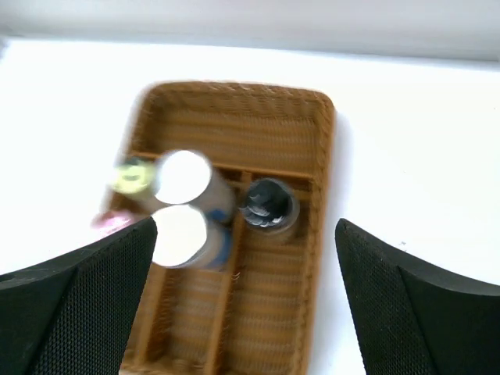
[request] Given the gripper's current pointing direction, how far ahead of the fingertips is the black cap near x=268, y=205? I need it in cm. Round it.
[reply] 11
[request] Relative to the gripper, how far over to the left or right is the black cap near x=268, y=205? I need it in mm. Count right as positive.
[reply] 17
